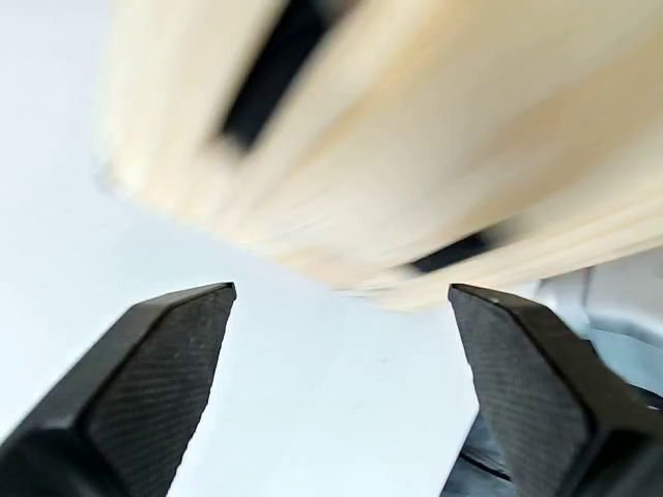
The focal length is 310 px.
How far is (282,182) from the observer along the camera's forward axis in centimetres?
10.8

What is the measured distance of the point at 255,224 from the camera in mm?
132

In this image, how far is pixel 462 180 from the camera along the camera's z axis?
0.324ft

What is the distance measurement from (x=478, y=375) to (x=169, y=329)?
0.251 feet

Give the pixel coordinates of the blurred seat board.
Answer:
(414,136)

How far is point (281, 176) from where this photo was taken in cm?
10.7

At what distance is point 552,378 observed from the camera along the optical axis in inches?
2.20

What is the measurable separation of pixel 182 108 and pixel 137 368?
78 millimetres

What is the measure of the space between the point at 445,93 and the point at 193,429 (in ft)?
0.345

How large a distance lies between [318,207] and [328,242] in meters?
0.022

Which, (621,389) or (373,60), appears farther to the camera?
(373,60)

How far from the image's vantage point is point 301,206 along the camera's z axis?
115 mm

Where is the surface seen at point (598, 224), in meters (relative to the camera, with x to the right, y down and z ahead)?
(0.096, -0.018, 0.117)

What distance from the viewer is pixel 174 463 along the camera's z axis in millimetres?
68

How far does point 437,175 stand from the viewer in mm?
97

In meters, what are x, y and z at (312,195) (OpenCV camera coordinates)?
(-0.009, -0.027, 0.111)

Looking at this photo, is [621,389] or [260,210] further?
[260,210]

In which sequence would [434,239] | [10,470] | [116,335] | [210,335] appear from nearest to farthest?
[10,470]
[116,335]
[210,335]
[434,239]
